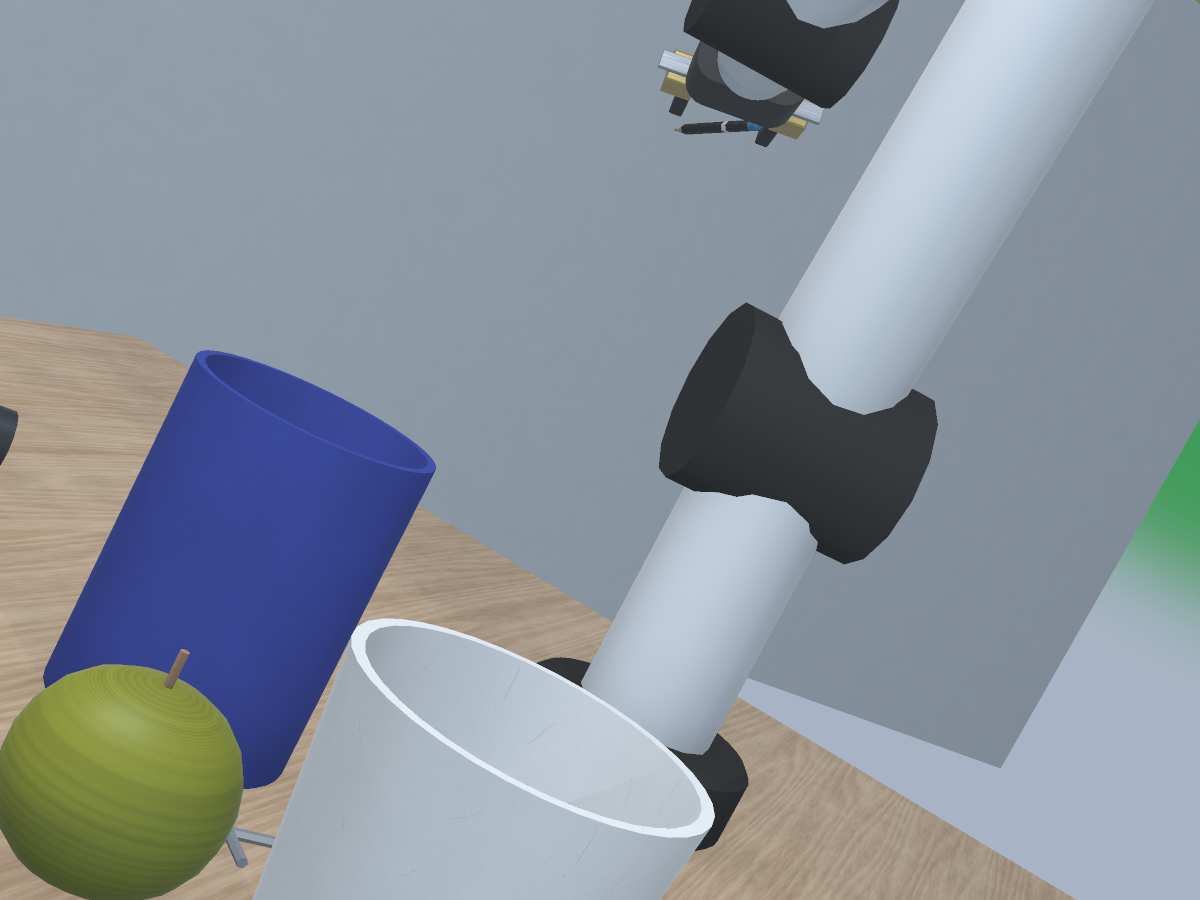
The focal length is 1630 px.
point x=706, y=851 distance from viewpoint: 67.3 centimeters
lens-to-point x=741, y=446 distance: 62.7 centimeters
proximity winner the pencil at x=718, y=127 vs point x=563, y=683: Point x=563, y=683
proximity winner the mug at x=249, y=549 vs point x=702, y=495: The mug at x=249, y=549
point x=327, y=398 camera range: 56.0 centimeters
distance from camera to point x=167, y=869: 39.6 centimeters
estimated depth of point x=93, y=491: 72.5 centimeters
